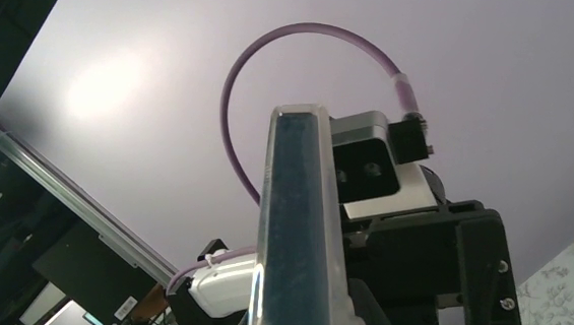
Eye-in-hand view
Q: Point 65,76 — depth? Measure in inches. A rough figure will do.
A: 33
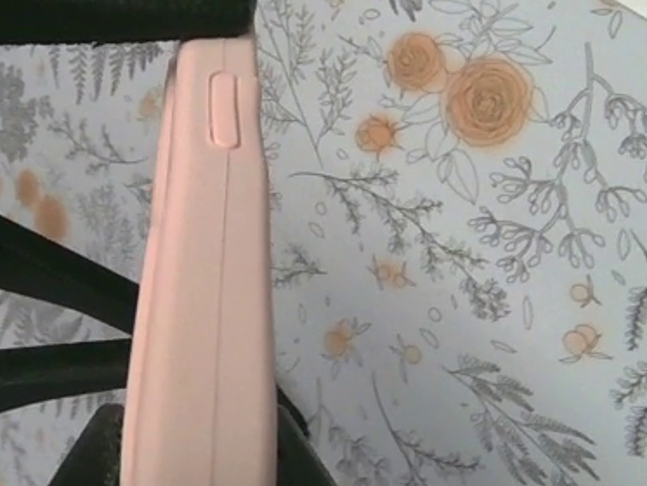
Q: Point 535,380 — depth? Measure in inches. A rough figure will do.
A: 13
